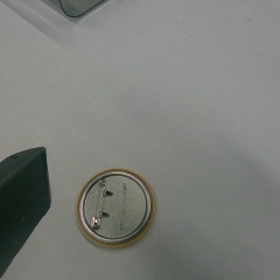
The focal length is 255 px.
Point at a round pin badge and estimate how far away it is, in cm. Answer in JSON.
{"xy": [114, 209], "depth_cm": 14.6}
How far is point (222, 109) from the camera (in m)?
0.18
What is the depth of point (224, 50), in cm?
20.0
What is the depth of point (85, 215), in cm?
14.5
